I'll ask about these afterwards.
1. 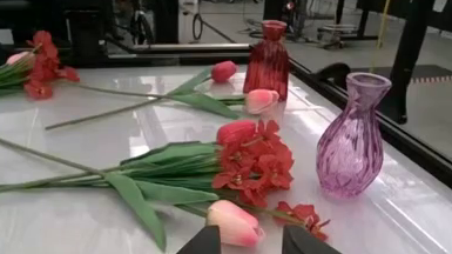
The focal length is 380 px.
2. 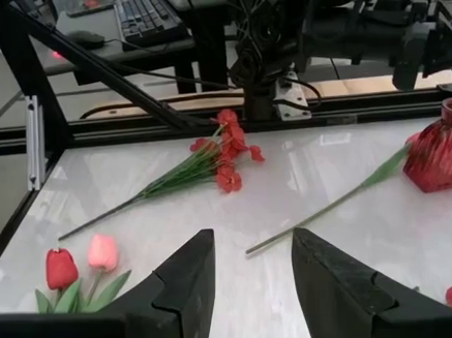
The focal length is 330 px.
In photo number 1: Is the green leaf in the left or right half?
left

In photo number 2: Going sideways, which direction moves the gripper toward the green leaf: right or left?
left

